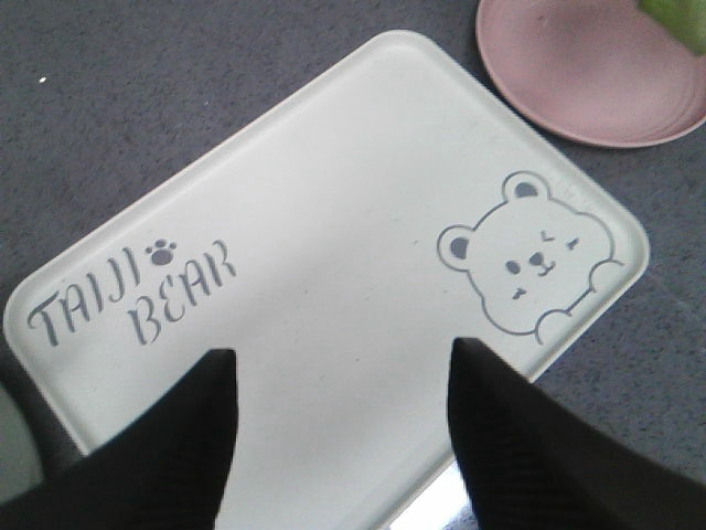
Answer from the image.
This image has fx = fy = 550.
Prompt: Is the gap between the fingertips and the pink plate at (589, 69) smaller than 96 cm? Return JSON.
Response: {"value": true}

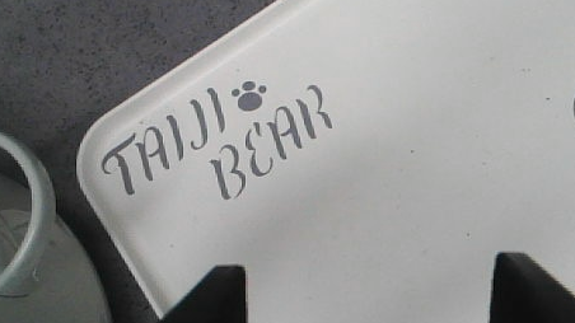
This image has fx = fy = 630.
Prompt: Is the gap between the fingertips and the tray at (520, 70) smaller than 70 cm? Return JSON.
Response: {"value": true}

